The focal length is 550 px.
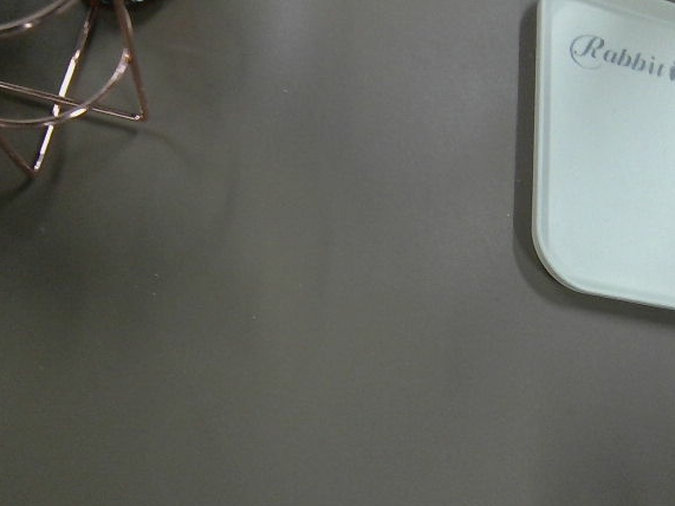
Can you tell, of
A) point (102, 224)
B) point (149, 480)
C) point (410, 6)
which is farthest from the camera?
point (410, 6)

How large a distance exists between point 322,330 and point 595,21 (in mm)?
293

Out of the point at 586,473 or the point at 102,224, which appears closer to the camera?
the point at 102,224

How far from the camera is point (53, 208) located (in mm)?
277

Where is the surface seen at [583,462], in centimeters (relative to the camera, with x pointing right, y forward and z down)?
(13.6, 30.3, 11.6)

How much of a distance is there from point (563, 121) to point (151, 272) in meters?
0.271

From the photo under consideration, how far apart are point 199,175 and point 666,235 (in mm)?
292

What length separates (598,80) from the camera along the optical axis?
373mm

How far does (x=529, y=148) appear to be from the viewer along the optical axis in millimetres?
349

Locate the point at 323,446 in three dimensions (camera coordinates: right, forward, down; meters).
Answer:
(-0.007, 0.276, 0.097)

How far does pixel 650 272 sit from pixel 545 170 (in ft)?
0.299

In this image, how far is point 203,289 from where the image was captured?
28.3cm

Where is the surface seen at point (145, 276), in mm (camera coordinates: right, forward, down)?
(-97, 279, 12)

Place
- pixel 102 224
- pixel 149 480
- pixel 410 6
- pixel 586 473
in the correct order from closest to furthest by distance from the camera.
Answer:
pixel 149 480 → pixel 102 224 → pixel 586 473 → pixel 410 6

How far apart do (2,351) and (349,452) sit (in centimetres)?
17.3

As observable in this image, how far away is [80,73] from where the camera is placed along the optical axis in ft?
0.977

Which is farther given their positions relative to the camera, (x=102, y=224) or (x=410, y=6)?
(x=410, y=6)

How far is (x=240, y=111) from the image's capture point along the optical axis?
31.3 centimetres

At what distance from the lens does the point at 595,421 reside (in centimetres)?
31.1

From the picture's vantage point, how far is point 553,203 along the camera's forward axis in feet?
1.117

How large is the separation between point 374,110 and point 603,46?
0.588 feet

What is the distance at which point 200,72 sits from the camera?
1.028ft

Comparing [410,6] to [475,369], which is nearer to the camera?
[475,369]
